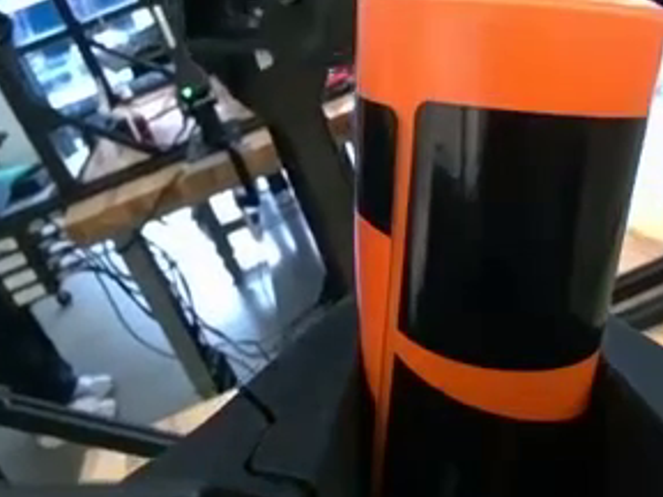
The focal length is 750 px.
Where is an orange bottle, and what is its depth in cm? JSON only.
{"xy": [507, 37], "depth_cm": 6.7}
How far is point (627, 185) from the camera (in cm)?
7.5
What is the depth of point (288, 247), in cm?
292.0
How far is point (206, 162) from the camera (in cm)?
164.4
